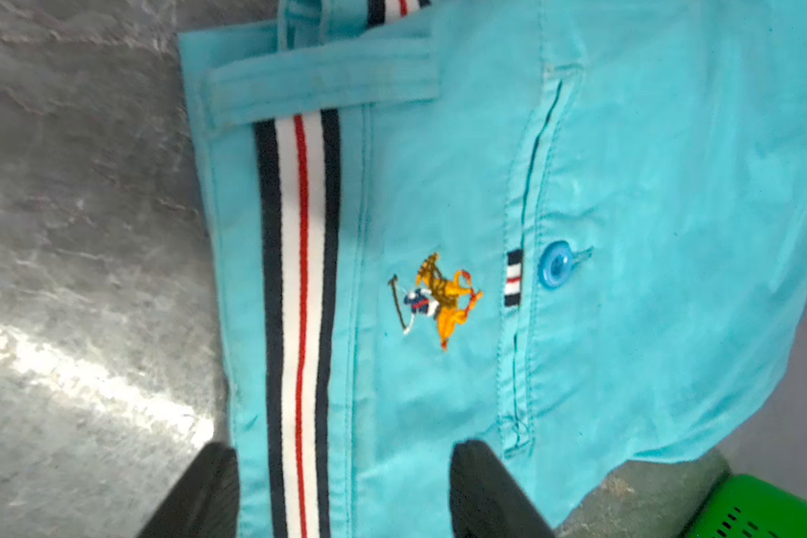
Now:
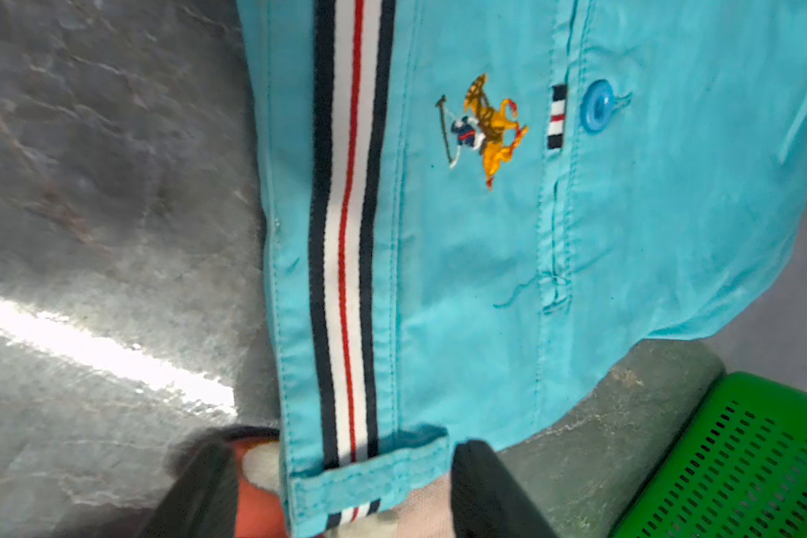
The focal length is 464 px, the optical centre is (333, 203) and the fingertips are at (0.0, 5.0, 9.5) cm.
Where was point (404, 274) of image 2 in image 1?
[358, 431]
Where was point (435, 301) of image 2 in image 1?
[390, 456]
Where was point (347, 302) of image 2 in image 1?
[304, 454]
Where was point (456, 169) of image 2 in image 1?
[410, 334]
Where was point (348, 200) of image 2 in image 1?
[302, 369]
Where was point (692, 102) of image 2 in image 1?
[659, 247]
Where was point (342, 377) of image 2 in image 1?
[297, 526]
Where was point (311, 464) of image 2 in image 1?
out of view
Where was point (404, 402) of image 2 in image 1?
out of view
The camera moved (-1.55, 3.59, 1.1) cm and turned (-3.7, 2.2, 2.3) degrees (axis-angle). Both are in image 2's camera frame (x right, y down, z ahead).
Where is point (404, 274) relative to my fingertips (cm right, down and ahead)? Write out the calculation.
In image 1: (358, 431)
Lens distortion: small, but non-square pixels can throw off triangulation
Estimated depth ≈ 14.7 cm
Right of the camera ≈ 2.2 cm
Down from the camera ≈ 2.1 cm
From the fingertips = (right, down, depth) − fingertips = (2.2, 2.1, 14.7) − (0.0, 5.0, 9.5) = (2.2, -2.9, 5.2) cm
Between the fingers? no
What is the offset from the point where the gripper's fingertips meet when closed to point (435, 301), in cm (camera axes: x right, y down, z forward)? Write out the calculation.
In image 1: (390, 456)
Lens distortion: small, but non-square pixels can throw off triangulation
Estimated depth ≈ 15.7 cm
Right of the camera ≈ 3.5 cm
Down from the camera ≈ 3.1 cm
From the fingertips = (right, down, depth) − fingertips = (3.5, 3.1, 15.7) − (0.0, 5.0, 9.5) = (3.5, -1.9, 6.2) cm
Between the fingers? no
